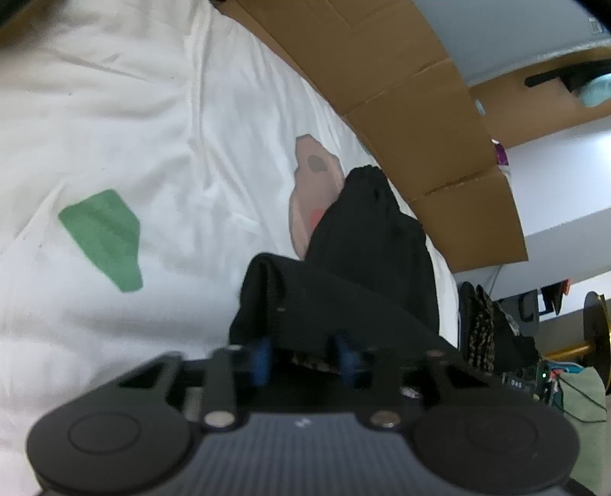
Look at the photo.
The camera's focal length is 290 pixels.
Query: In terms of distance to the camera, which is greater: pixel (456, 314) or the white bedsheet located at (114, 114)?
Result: Pixel (456, 314).
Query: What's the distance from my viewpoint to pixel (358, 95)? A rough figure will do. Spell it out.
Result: Thirty-eight centimetres.
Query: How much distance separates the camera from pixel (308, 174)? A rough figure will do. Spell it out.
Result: Twenty-five centimetres.
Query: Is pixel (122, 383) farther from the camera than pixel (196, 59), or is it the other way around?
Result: Pixel (196, 59).
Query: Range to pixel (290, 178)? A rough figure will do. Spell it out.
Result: Twenty-three centimetres.
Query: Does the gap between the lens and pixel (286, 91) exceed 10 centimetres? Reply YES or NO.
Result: YES.
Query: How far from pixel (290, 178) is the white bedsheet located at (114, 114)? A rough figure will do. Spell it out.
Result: Fifteen centimetres.
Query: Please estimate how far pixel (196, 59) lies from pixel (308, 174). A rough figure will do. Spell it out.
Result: Fifteen centimetres.
